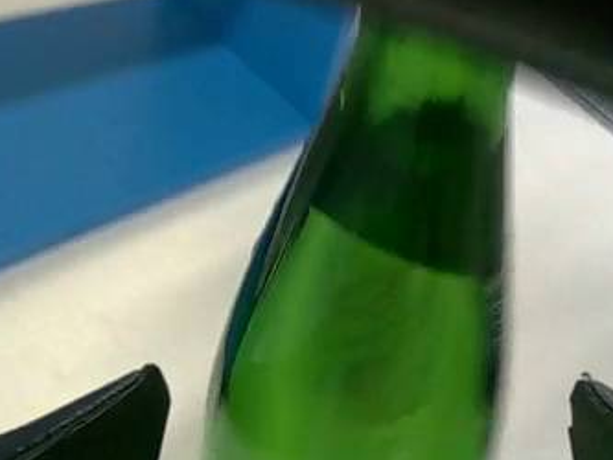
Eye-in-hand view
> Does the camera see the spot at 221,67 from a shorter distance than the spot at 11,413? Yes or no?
no
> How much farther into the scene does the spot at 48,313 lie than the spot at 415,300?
30.2 centimetres
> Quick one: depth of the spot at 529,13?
9.4 centimetres
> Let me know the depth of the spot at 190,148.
52.4 centimetres
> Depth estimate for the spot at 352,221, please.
11.4 centimetres
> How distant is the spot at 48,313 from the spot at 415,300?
34.4 centimetres
